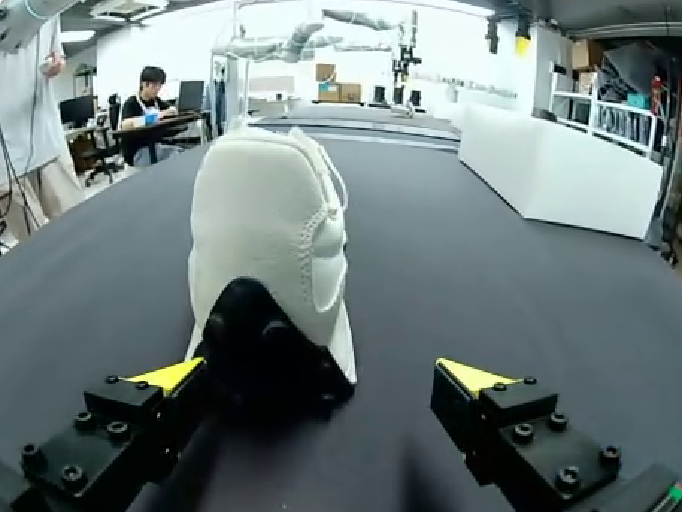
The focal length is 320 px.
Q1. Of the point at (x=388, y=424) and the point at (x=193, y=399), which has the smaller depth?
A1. The point at (x=193, y=399) is nearer.

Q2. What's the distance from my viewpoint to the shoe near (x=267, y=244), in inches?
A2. I'd say 3.9 inches.

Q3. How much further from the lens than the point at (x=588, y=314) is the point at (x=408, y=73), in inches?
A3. by 51.3 inches

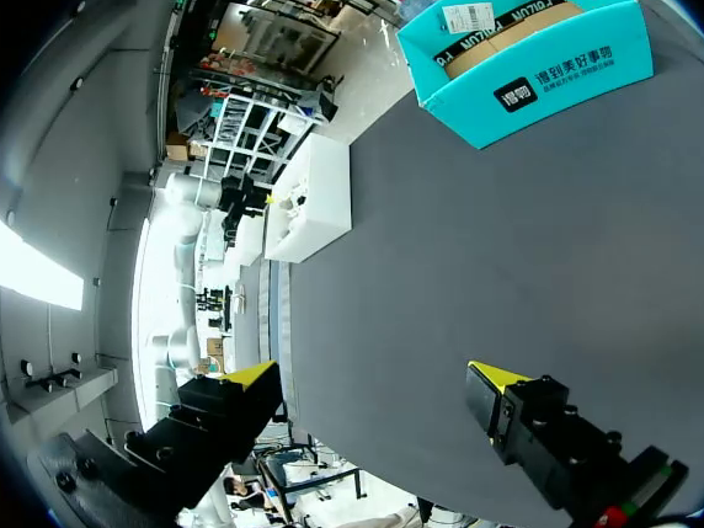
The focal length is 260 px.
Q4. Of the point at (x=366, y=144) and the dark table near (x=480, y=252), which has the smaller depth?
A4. The dark table near (x=480, y=252) is nearer.

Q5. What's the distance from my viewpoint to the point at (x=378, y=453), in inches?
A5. I'd say 19.9 inches.

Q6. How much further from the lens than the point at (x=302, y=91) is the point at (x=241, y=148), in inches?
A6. by 31.1 inches

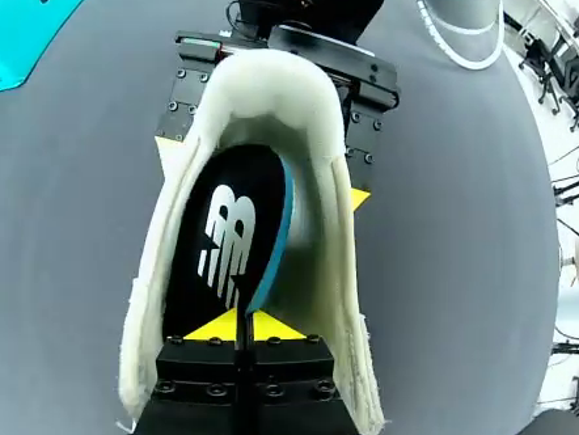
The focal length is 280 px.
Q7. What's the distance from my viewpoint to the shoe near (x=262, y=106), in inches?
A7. I'd say 3.5 inches.

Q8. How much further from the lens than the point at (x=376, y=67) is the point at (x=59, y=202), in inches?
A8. by 1.0 inches

